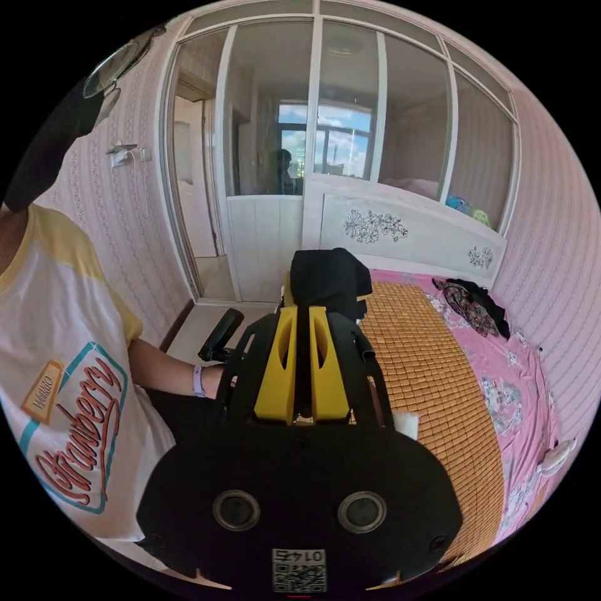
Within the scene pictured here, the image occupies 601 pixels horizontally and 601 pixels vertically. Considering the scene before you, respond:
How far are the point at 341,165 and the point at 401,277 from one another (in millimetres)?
817

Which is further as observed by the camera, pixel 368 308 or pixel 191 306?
pixel 191 306

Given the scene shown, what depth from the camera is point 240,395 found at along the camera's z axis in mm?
62

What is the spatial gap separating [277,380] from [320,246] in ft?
3.47

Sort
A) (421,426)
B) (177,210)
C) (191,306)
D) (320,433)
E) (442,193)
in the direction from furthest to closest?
(191,306)
(177,210)
(442,193)
(421,426)
(320,433)

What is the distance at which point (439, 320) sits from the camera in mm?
783

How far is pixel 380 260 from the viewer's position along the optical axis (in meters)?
1.04

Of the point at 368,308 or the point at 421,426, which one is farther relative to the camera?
the point at 368,308

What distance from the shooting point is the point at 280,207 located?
102.5 cm

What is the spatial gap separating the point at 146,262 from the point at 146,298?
0.26 m

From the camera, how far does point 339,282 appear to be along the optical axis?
0.57 m

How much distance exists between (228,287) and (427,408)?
195.2cm

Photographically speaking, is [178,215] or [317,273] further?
[178,215]

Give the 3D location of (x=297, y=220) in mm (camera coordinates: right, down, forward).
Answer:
(-26, -560, 1077)

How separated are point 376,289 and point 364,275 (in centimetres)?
40.8

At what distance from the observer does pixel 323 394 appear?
6.4cm

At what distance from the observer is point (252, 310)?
1.61m

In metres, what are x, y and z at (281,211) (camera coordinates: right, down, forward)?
(-0.133, -0.611, 1.045)

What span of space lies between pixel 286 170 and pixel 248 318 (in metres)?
1.24

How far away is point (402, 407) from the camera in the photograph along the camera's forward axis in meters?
0.47

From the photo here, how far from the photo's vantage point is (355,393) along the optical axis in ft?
0.21

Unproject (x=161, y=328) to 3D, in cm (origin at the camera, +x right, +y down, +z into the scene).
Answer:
(-113.5, 19.0, 114.3)

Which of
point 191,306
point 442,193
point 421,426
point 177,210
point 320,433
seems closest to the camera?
point 320,433
